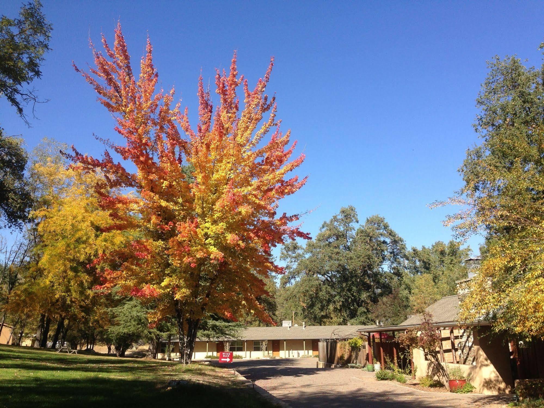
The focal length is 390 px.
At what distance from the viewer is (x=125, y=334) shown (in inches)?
1117

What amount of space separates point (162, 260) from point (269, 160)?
5483mm

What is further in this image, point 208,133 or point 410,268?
point 410,268

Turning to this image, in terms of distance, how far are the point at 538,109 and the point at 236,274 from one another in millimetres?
18490

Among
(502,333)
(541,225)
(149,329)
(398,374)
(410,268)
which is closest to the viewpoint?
(541,225)

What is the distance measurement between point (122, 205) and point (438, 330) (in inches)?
563

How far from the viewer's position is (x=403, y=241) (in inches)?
2303

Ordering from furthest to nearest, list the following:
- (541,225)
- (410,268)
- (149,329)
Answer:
(410,268), (149,329), (541,225)

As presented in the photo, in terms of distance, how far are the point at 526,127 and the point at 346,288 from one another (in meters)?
37.7

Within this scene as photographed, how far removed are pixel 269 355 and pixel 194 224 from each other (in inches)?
1736

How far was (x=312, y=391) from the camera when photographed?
16.5 meters

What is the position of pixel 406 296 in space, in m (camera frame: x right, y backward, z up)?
(18.01, -52.28, -12.41)

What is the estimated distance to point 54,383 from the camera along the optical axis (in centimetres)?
925

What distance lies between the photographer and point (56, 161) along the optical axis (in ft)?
108

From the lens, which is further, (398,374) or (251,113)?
(398,374)

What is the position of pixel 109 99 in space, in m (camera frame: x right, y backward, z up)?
(-5.72, -13.80, 3.70)

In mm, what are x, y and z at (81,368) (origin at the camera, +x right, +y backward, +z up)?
(-6743, -13859, -5837)

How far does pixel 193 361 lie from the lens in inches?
1145

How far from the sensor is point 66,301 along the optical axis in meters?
27.2

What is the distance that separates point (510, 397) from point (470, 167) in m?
13.5

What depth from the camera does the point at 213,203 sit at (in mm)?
13570

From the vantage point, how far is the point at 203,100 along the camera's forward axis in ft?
49.8
